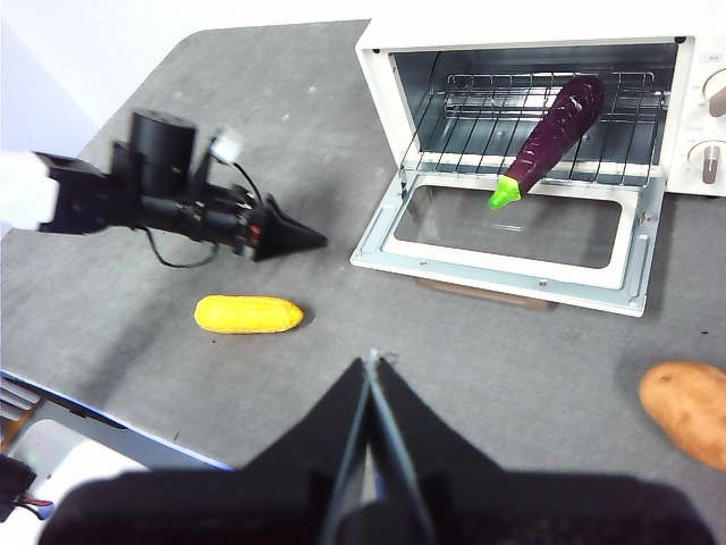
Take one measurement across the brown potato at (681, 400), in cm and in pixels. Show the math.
True span ≈ 6.6 cm
Opposite edges: (681, 360), (681, 449)
Span in the image = 449 - 360 = 89 px
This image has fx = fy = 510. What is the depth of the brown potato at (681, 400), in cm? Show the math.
Depth = focal length * true span / span in the image = 510 * 6.6 / 89 = 37.8 cm
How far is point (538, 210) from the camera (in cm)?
57.6
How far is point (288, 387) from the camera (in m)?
0.54
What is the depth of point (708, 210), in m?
0.51
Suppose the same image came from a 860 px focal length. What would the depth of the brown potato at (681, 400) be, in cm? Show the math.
Depth = focal length * true span / span in the image = 860 * 6.6 / 89 = 63.8 cm
